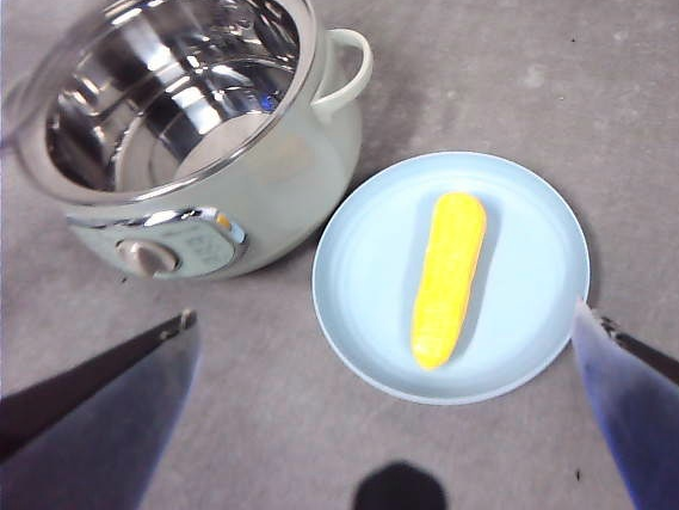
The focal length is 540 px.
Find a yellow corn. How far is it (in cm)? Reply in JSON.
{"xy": [457, 228], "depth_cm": 38.3}
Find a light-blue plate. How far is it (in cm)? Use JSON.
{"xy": [531, 276], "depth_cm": 39.2}
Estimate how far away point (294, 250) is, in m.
0.45
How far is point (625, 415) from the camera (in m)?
0.09
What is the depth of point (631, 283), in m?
0.38
